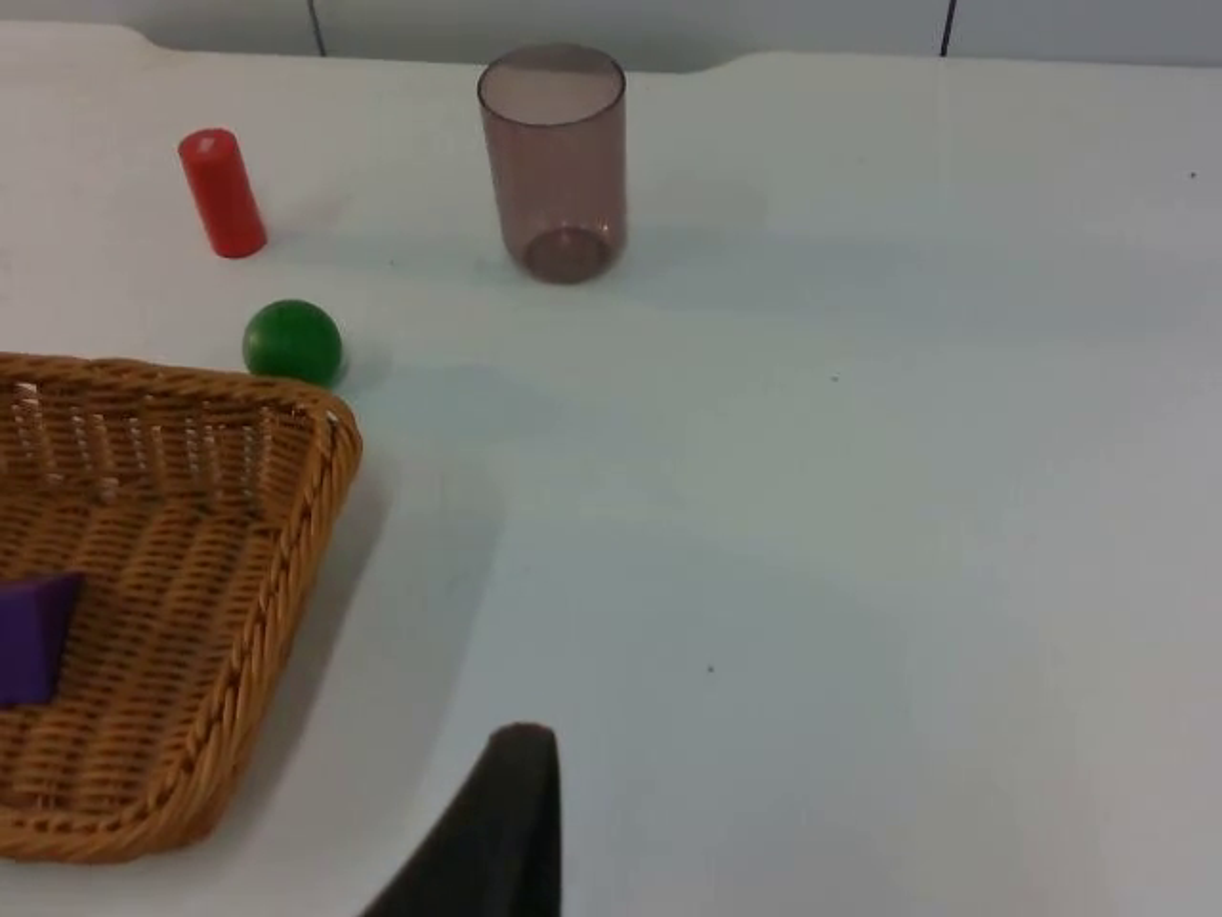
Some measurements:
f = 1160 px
Question: From the image, estimate how long the red cylinder really is.
Answer: 0.067 metres

Question: How much jaw opening does the red cylinder require?
Answer: 0.029 metres

Question: distance the basket at pixel (188, 488) and the ball at pixel (291, 339)
Answer: 0.084 metres

